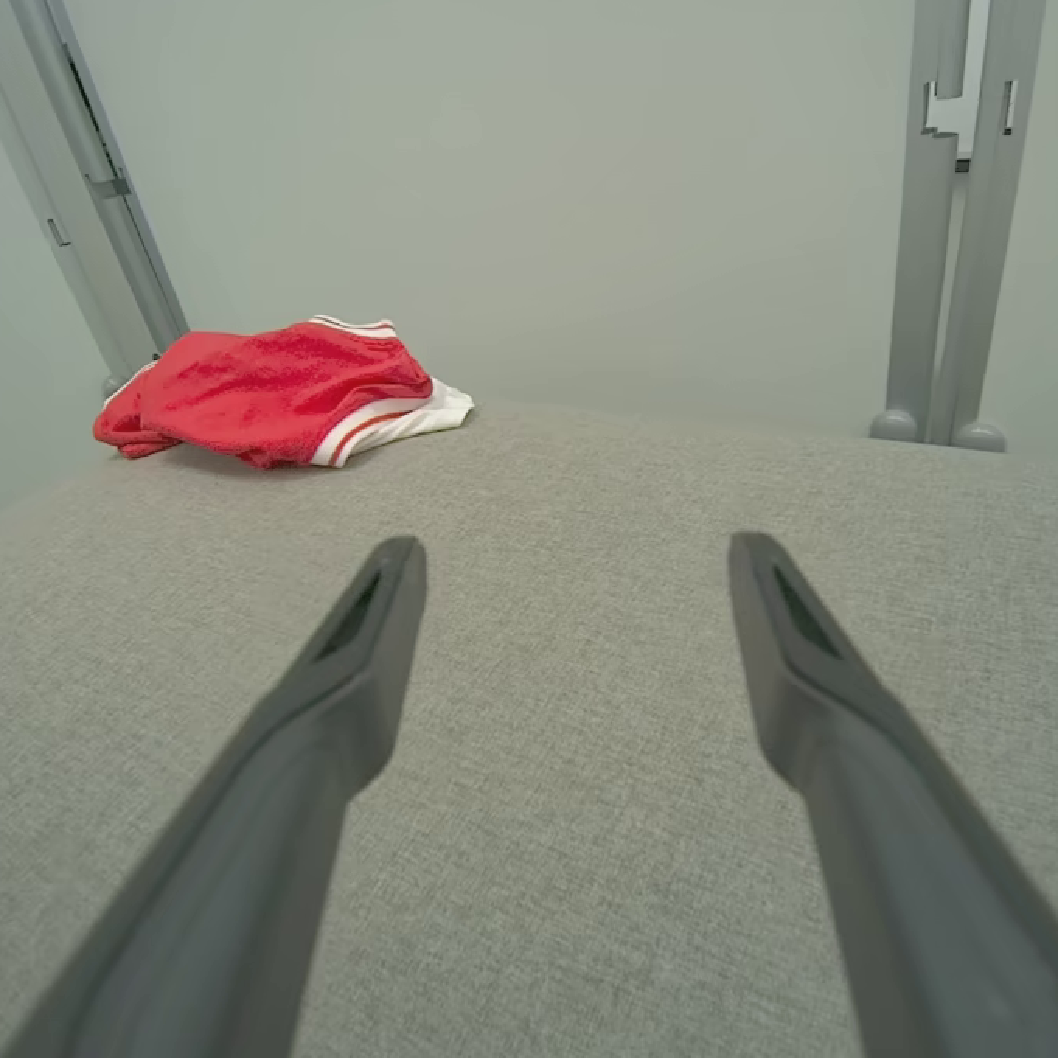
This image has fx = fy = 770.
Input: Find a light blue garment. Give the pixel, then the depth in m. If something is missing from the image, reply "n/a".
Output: n/a
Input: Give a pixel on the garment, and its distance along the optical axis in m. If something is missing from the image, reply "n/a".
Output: (278, 390), 0.495 metres
